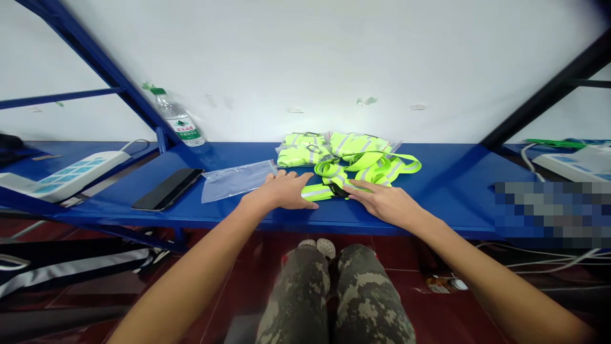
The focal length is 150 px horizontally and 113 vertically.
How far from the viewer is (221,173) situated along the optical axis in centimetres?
39.9

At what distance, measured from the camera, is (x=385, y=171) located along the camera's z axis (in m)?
0.367

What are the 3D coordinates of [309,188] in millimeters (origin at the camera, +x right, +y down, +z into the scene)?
(10, 49, 340)

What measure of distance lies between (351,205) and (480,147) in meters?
0.628

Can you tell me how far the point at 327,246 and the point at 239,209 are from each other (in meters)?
0.871

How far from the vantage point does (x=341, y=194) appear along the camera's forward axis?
12.76 inches

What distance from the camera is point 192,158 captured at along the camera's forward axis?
622 millimetres

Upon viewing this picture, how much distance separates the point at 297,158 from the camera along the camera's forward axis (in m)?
0.398

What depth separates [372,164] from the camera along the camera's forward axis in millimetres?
357

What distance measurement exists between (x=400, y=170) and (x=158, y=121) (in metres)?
0.786

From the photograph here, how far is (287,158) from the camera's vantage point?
1.309ft

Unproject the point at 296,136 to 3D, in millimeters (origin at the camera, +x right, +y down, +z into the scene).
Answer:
(-30, -162, 510)

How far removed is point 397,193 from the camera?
26.6cm

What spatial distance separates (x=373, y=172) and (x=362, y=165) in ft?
0.118

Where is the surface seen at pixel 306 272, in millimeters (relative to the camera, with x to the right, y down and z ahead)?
(4, 341, 386)

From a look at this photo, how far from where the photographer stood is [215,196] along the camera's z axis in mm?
334
